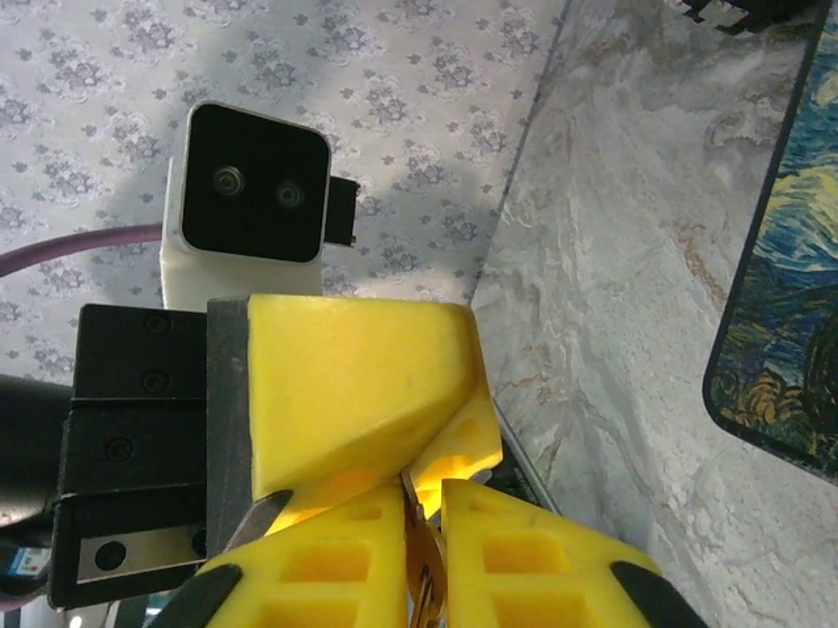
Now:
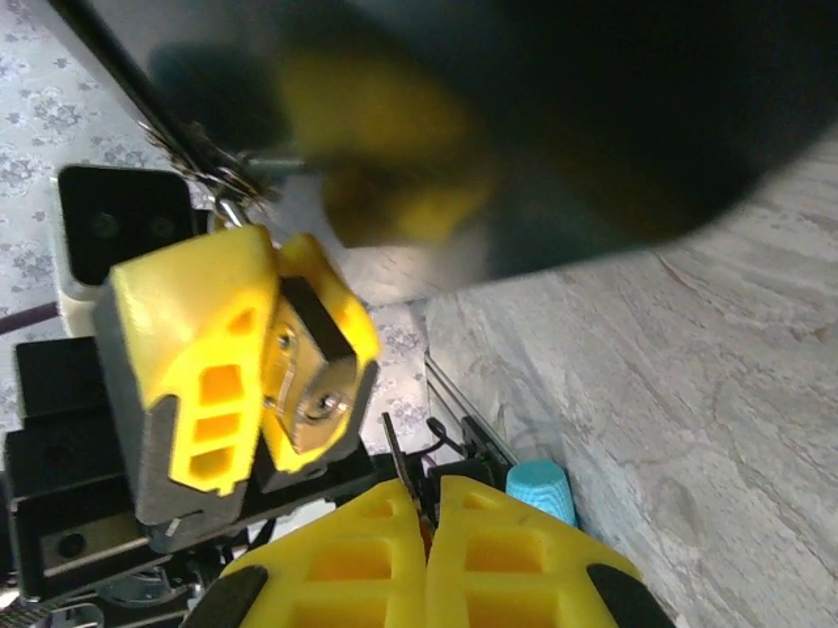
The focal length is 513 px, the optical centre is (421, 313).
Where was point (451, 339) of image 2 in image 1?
[504, 338]
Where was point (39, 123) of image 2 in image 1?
out of view
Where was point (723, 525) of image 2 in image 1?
out of view
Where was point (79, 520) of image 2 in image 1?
moved
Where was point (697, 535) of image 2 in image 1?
out of view
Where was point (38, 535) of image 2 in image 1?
moved
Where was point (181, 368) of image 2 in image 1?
moved
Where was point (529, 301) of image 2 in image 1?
[672, 362]
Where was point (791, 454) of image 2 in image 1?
out of view
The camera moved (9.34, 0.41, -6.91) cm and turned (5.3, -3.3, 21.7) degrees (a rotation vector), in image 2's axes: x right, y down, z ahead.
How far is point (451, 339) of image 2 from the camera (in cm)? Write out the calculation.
Match in image 1: (504, 338)
Lens distortion: small
With the camera's turn undone = (504, 338) rotated by (-5.3, 3.3, -21.7) degrees = (547, 347)
Shift in x = 547 - 451 = 96 px
Pixels from centre = 547 - 421 = 126 px
Depth = (focal length * move right - pixels from centre * move ahead) / shift = (513 * 9.34 - 126 * (-6.91)) / 96 = (4791.42 - (-870.66)) / 96 = 5662.08 / 96 = 59.0 cm
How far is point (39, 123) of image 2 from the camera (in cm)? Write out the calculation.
Match in image 1: out of view, so can't triangulate
Depth ~ 59.4 cm
